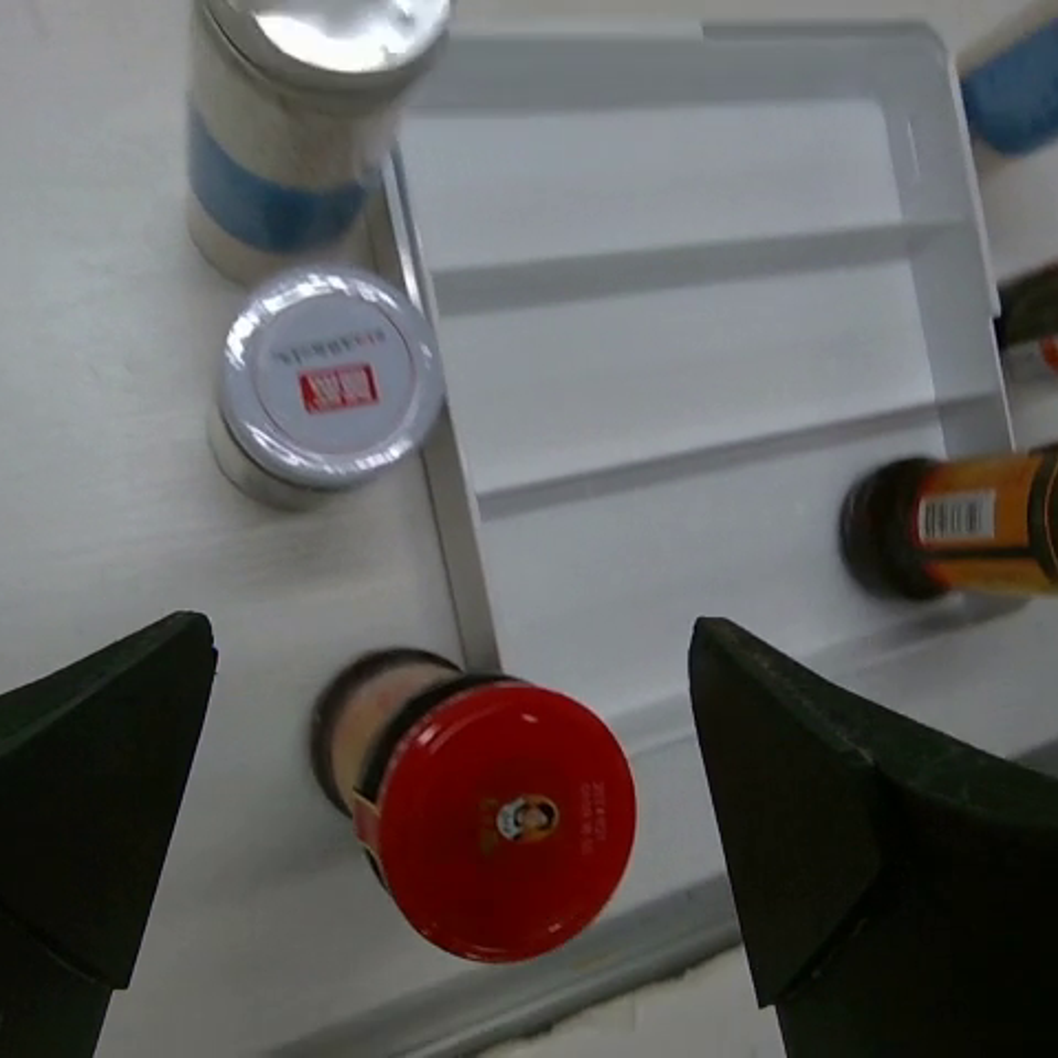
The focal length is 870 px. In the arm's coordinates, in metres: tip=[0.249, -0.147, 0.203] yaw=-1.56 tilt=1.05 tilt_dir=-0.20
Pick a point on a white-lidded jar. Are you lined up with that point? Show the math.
White-lidded jar: pixel (300, 82)
Going straight down, the gripper lands at: (293, 640)
Gap right in the image ≈ -0.025 m
Gap up in the image ≈ 0.120 m
Image right, in the arm's axes = (cos(yaw), sin(yaw)) = (cos(-1.56), sin(-1.56)) = (0.011, -1.000)
Image up, in the arm's axes = (-sin(yaw), cos(yaw)) = (1.000, 0.011)
Move = gap right × image right + gap up × image up = -0.025 × (0.011, -1.000) + 0.120 × (1.000, 0.011) = (0.120, 0.026) m
New position = tip + move = (0.249, -0.147) + (0.120, 0.026) = (0.369, -0.121) m
Length of the move = √(0.120² + 0.026²) = 0.123 m
Lined up (within 0.02 m)? 0.123 ≥ 0.02, so no
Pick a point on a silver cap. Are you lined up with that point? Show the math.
Silver cap: pixel (329, 45)
Going straight down, the gripper lands at: (293, 640)
Gap right in the image ≈ -0.020 m (measured in the arm's xy plane; from this camera angle, the point appears right of the landing spot)
Gap up in the image ≈ 0.125 m
Image right, in the arm's axes = (cos(yaw), sin(yaw)) = (cos(-1.56), sin(-1.56)) = (0.011, -1.000)
Image up, in the arm's axes = (-sin(yaw), cos(yaw)) = (1.000, 0.011)
Move = gap right × image right + gap up × image up = -0.020 × (0.011, -1.000) + 0.125 × (1.000, 0.011) = (0.125, 0.021) m
New position = tip + move = (0.249, -0.147) + (0.125, 0.021) = (0.374, -0.126) m
Length of the move = √(0.125² + 0.021²) = 0.127 m
Lined up (within 0.02 m)? 0.127 ≥ 0.02, so no
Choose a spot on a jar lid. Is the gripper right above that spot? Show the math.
Jar lid: pixel (329, 373)
Going straight down, the gripper lands at: (293, 640)
Gap right in the image ≈ -0.007 m (measured in the arm's xy plane; from this camera angle, the point appears right of the landing spot)
Gap up in the image ≈ 0.072 m
Image right, in the arm's axes = (cos(yaw), sin(yaw)) = (cos(-1.56), sin(-1.56)) = (0.011, -1.000)
Image up, in the arm's axes = (-sin(yaw), cos(yaw)) = (1.000, 0.011)
Move = gap right × image right + gap up × image up = -0.007 × (0.011, -1.000) + 0.072 × (1.000, 0.011) = (0.072, 0.008) m
New position = tip + move = (0.249, -0.147) + (0.072, 0.008) = (0.321, -0.139) m
Length of the move = √(0.072² + 0.008²) = 0.072 m
Lined up (within 0.02 m)? 0.072 ≥ 0.02, so no
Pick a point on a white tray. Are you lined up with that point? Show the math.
White tray: pixel (697, 258)
Going straight down, the gripper lands at: (293, 640)
Gap right in the image ≈ 0.167 m
Gap up in the image ≈ 0.168 m
Image right, in the arm's axes = (cos(yaw), sin(yaw)) = (cos(-1.56), sin(-1.56)) = (0.011, -1.000)
Image up, in the arm's axes = (-sin(yaw), cos(yaw)) = (1.000, 0.011)
Move = gap right × image right + gap up × image up = 0.167 × (0.011, -1.000) + 0.168 × (1.000, 0.011) = (0.170, -0.165) m
New position = tip + move = (0.249, -0.147) + (0.170, -0.165) = (0.419, -0.312) m
Length of the move = √(0.170² + (-0.165)²) = 0.237 m
Lined up (within 0.02 m)? 0.237 ≥ 0.02, so no
